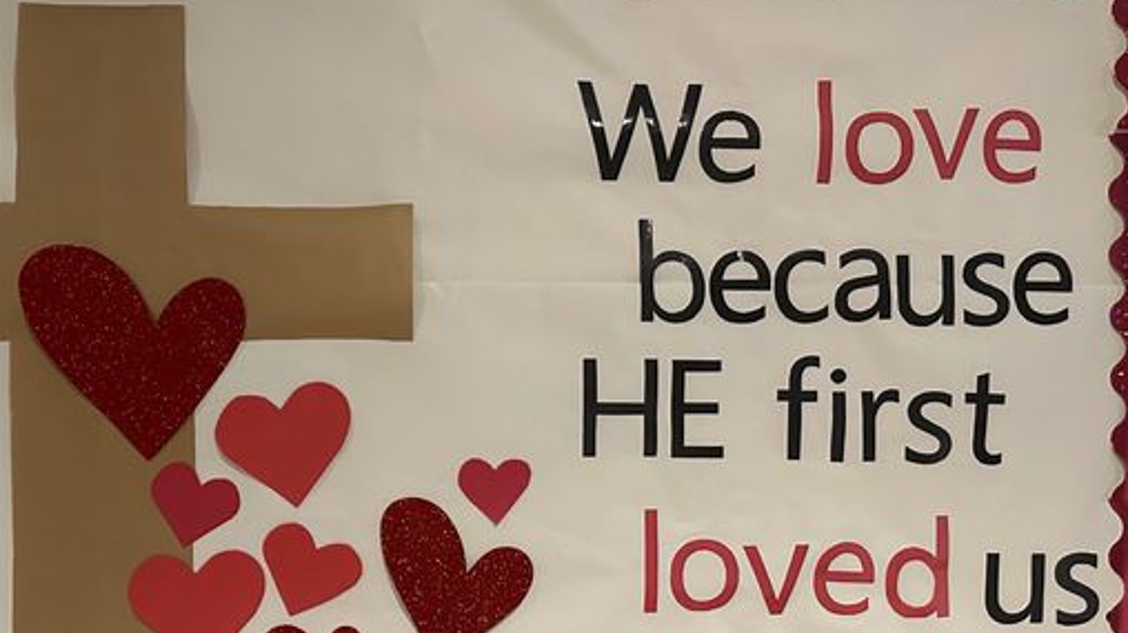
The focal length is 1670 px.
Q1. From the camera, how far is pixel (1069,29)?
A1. 207 centimeters

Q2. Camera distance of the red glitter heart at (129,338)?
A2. 204 centimeters

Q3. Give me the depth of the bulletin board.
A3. 206 centimeters

